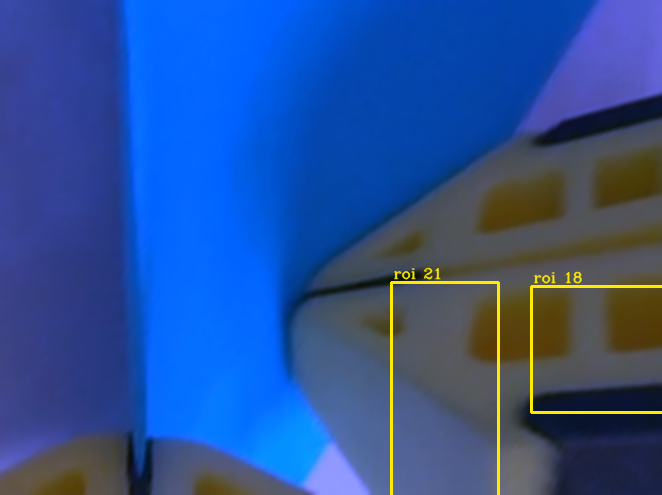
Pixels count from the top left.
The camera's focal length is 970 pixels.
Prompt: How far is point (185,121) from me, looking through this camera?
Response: ~3.9 inches

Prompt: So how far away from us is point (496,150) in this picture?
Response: ~5.2 inches

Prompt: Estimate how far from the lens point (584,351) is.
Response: ~3.8 inches

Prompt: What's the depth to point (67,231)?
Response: ~4.0 inches

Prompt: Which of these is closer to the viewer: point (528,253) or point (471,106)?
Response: point (528,253)

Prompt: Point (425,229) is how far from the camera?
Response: ~4.8 inches

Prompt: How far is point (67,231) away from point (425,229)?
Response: ~1.7 inches

